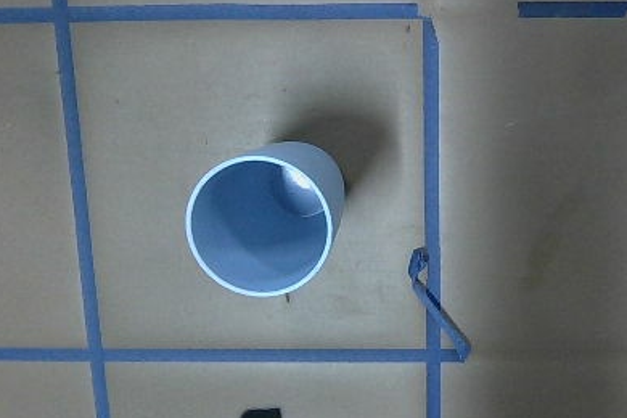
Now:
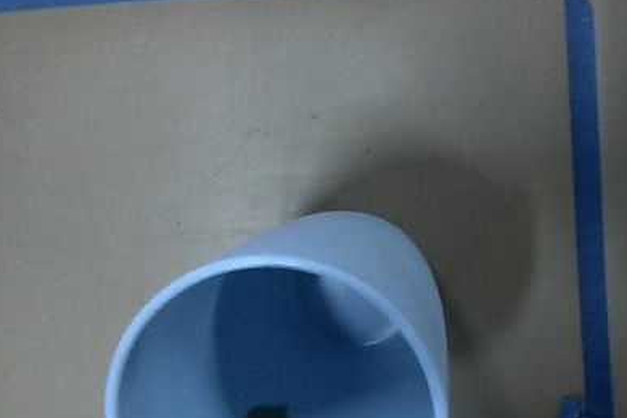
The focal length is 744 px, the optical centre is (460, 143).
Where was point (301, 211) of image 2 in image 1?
[274, 140]
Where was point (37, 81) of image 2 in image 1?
[131, 59]
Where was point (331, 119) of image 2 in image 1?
[294, 91]
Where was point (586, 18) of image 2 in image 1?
[434, 46]
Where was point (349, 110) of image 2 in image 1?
[304, 86]
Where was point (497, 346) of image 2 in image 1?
[379, 220]
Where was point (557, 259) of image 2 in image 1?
[413, 175]
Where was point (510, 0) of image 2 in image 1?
[393, 33]
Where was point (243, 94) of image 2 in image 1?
[246, 74]
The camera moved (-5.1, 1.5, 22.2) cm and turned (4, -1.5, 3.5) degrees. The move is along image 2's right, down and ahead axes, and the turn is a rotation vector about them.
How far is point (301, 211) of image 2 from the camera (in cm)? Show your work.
Same point in image 1: (274, 140)
Lens distortion: small
Without the rotation = (274, 140) rotated by (-4, 1.5, -3.5) degrees = (296, 203)
Disparity in y = 203 - 211 = -8 px, too small to triangulate
Depth by eye ~ 27.0 cm
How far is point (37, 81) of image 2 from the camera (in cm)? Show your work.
Same point in image 1: (131, 59)
Lens distortion: small
Without the rotation = (131, 59) rotated by (-4, 1.5, -3.5) degrees = (153, 131)
Disparity in x = 153 - 37 = 116 px
Pixels from centre = 153 - 460 = -307 px
Depth = (focal length * move right - pixels from centre * move ahead) / disparity = (744 * (-5.1) - (-307) * 22.2) / 116 = (-3794.4 - (-6815.4)) / 116 = 3021 / 116 = 26.0 cm
